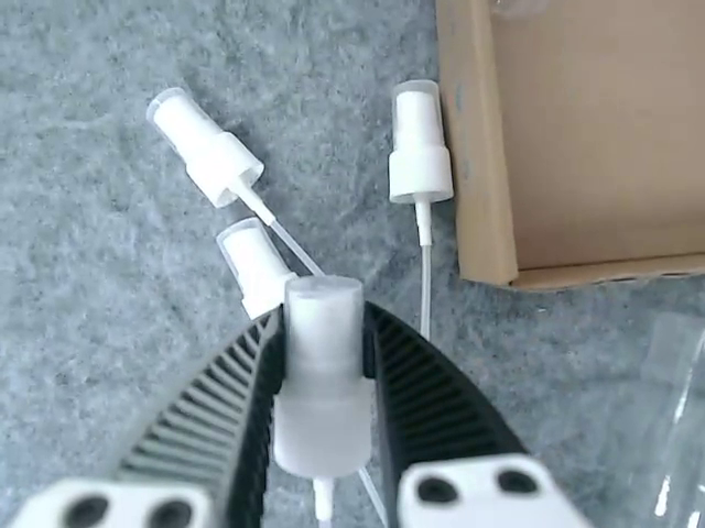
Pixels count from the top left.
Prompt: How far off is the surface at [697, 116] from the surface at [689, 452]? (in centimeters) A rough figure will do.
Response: About 15cm

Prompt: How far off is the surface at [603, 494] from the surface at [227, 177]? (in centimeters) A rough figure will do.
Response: About 19cm

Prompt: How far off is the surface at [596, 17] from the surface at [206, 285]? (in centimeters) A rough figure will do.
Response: About 21cm

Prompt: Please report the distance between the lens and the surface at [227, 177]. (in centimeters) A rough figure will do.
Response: About 20cm

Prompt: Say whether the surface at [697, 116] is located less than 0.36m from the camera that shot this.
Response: Yes

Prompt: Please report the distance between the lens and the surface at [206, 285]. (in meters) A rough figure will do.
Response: About 0.21m

